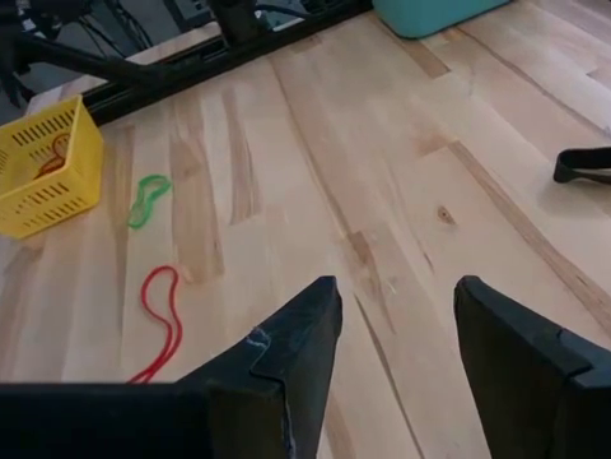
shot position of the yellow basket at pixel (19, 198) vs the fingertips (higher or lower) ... higher
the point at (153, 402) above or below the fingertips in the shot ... below
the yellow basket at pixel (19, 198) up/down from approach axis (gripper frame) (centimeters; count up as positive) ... -5.4
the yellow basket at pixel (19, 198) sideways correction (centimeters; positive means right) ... -32.9
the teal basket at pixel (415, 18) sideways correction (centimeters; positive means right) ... 4.5
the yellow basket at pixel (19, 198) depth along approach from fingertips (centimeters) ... 26.8
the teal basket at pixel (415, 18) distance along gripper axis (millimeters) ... 405
